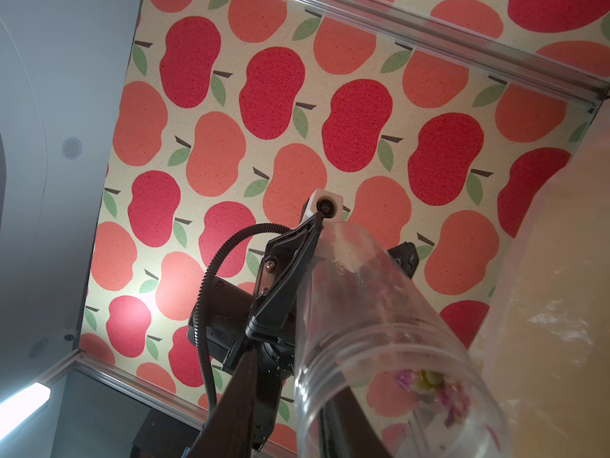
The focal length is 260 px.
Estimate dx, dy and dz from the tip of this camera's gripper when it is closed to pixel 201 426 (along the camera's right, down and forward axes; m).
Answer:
(-0.289, 0.475, 0.623)

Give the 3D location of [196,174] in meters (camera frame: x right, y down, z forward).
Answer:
(-0.267, -0.124, 0.602)

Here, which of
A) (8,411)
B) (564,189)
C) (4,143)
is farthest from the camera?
(4,143)

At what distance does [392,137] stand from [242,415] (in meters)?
0.582

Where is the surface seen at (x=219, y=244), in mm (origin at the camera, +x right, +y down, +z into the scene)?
(-218, 35, 634)

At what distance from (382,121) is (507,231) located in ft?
1.146

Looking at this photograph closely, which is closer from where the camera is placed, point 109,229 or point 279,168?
point 279,168

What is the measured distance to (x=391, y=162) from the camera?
0.574 m

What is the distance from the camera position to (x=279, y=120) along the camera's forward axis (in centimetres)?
56.9

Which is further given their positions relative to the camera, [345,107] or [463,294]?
[463,294]

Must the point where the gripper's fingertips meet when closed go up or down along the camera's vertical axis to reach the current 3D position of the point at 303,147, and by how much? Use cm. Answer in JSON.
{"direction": "up", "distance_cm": 22.1}

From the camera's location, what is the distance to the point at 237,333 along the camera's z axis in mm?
217

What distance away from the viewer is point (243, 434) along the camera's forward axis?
6.7 centimetres

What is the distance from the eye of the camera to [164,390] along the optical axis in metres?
0.740

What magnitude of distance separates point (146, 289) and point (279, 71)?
0.624 m

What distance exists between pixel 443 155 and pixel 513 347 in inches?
18.45

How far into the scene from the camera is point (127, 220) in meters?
0.637

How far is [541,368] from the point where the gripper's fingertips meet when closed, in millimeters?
169

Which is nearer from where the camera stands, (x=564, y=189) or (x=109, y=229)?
(x=564, y=189)

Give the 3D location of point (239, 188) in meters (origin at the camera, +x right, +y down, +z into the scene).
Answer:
(-0.160, -0.092, 0.603)

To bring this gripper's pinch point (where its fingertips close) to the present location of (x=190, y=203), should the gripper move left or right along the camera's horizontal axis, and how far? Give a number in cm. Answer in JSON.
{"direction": "left", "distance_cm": 28.2}

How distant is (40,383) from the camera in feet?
1.992

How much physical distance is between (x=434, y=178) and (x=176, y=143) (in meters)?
0.597

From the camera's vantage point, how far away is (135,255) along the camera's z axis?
65.7 centimetres

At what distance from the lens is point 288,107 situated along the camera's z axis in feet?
1.847

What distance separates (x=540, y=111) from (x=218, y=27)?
68.6cm

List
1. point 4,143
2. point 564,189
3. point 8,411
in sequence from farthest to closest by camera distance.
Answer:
point 4,143 > point 8,411 > point 564,189
